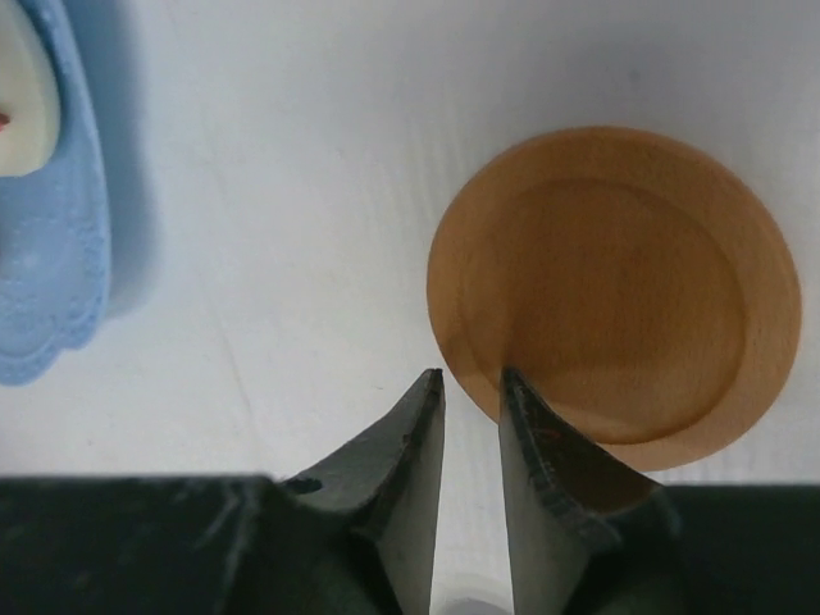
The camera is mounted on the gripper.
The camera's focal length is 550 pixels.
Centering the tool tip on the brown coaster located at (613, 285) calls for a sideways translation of 3.3 cm right.
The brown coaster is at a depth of 13.0 cm.
